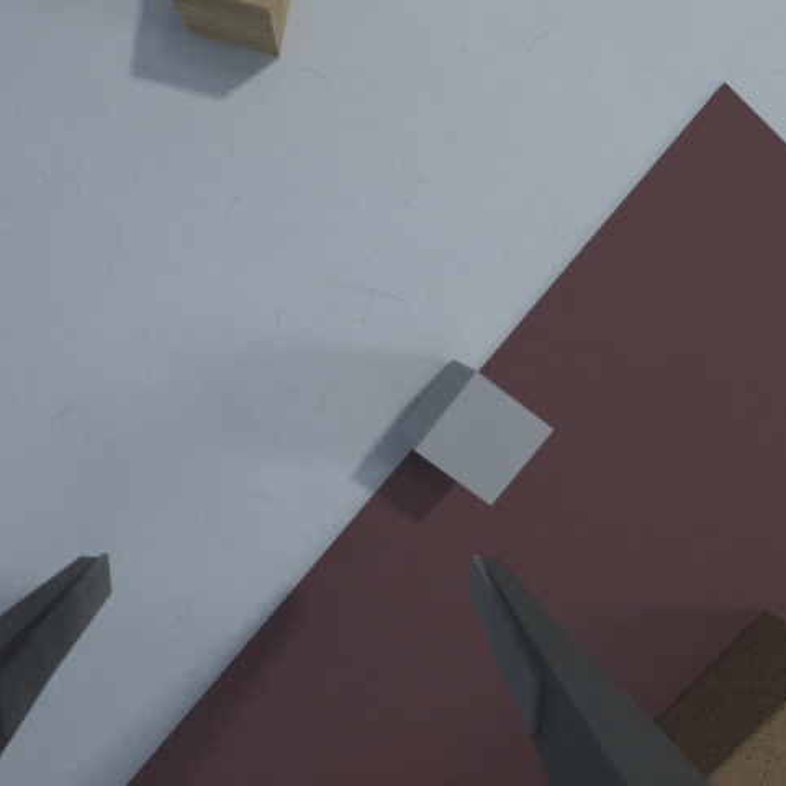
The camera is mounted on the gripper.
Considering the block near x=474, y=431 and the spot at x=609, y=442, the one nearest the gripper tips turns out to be the block near x=474, y=431.
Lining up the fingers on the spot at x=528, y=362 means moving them 8 cm to the right and 4 cm up.
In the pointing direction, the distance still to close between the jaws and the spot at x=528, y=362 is 8 cm.
